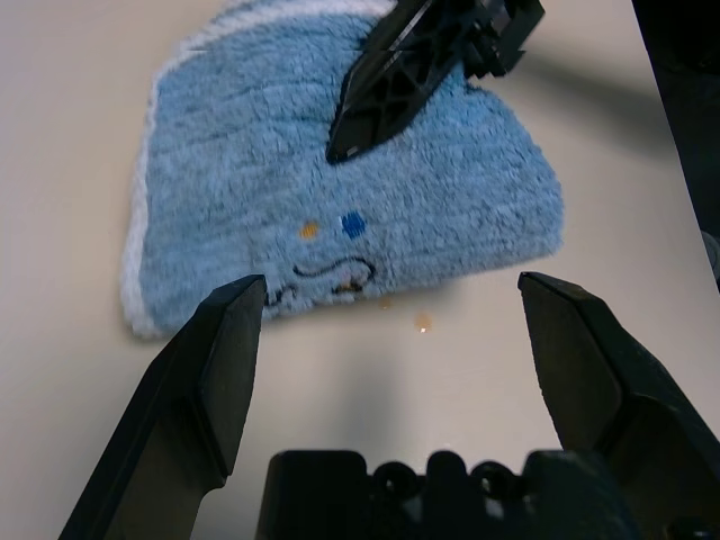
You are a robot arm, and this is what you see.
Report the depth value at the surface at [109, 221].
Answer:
20.6cm
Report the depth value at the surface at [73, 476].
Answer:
15.5cm
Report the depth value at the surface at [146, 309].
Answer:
18.0cm
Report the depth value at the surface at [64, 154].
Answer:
21.9cm
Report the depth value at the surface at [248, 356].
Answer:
10.3cm
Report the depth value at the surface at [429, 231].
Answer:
16.5cm
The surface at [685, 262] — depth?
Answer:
26.3cm
